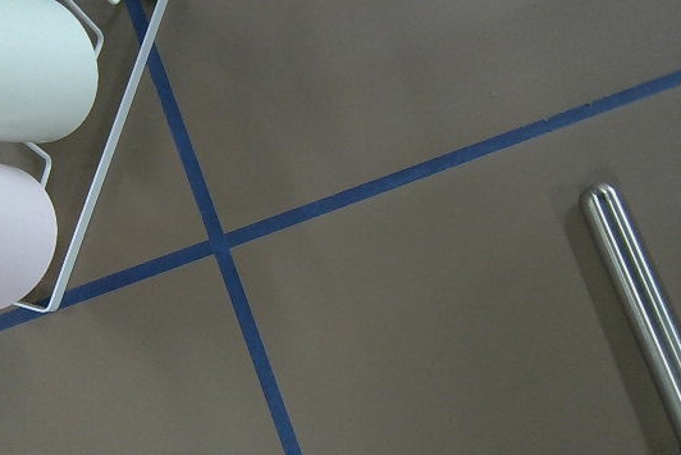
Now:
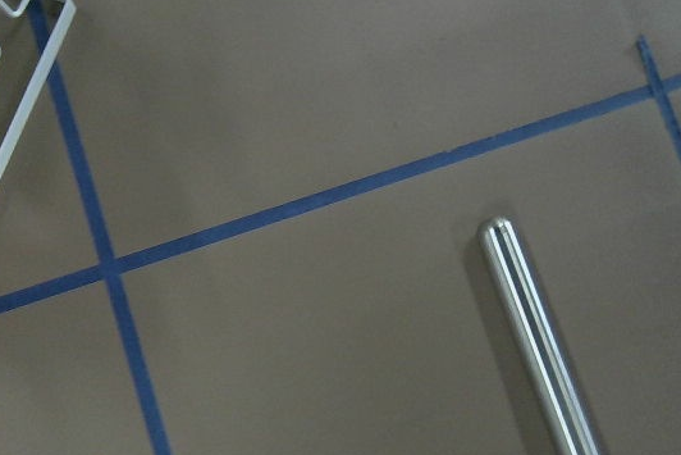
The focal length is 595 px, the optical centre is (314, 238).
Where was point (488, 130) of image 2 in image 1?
[586, 93]
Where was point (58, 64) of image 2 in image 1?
[156, 48]
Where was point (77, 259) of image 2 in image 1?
[188, 235]
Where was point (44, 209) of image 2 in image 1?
[154, 189]
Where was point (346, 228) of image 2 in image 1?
[446, 198]
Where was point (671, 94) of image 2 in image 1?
out of view
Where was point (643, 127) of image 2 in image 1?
out of view
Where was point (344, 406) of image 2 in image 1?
[451, 373]
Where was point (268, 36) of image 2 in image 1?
[361, 9]
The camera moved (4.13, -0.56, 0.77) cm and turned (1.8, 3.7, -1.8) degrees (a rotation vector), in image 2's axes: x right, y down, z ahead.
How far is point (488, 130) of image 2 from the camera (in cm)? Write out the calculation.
Same point in image 1: (586, 93)
Lens distortion: small
Corrected for the turn = (586, 93) rotated by (-1.8, -3.7, 1.8) degrees = (543, 124)
Shift in x = 543 - 488 = 55 px
Pixels from centre = 543 - 314 = 229 px
Depth = (focal length * move right - pixels from centre * move ahead) / shift = (595 * 4.13 - 229 * 0.77) / 55 = (2457.35 - 176.33) / 55 = 2281.02 / 55 = 41.5 cm
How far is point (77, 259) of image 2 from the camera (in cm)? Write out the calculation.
Same point in image 1: (188, 235)
Lens distortion: small
Corrected for the turn = (188, 235) rotated by (-1.8, -3.7, 1.8) degrees = (147, 249)
Shift in x = 147 - 77 = 70 px
Pixels from centre = 147 - 314 = -167 px
Depth = (focal length * move right - pixels from centre * move ahead) / shift = (595 * 4.13 - (-167) * 0.77) / 70 = (2457.35 - (-128.59)) / 70 = 2585.94 / 70 = 36.9 cm
